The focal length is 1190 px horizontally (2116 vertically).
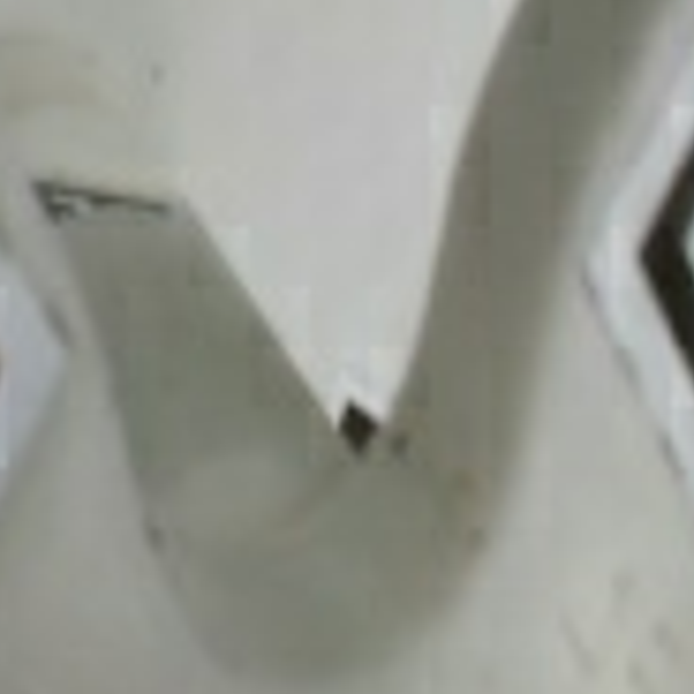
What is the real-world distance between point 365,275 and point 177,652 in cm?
12.1

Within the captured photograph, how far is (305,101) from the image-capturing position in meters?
0.176

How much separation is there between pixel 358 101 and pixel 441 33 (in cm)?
1.6

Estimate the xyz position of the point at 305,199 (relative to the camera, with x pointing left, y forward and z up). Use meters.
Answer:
(0.006, 0.173, 0.012)

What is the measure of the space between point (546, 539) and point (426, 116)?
0.117m

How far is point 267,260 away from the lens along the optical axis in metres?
0.172

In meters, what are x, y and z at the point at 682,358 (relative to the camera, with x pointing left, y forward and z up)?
(-0.019, 0.071, 0.000)

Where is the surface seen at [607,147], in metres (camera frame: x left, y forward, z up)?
(-0.014, 0.068, 0.006)

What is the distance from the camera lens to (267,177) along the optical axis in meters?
0.172

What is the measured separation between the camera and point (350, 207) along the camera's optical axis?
0.578ft

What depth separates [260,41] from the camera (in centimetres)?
17.6

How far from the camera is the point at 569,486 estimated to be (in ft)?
0.224

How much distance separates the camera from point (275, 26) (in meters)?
0.177

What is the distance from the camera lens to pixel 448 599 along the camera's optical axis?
6.6 centimetres

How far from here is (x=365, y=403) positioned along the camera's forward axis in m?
0.181

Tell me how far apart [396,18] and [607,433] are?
0.120 metres
